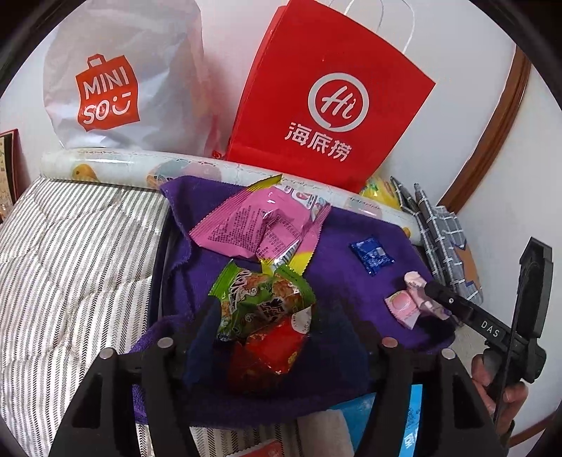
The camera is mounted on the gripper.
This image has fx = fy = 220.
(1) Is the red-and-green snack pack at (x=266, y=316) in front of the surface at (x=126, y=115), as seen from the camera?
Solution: Yes
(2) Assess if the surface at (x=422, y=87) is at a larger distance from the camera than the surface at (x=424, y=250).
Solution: No
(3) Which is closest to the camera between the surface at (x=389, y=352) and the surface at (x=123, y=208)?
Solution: The surface at (x=389, y=352)
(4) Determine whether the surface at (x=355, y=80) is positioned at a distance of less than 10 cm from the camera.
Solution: No
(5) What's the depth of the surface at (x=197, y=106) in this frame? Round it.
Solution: 21 cm
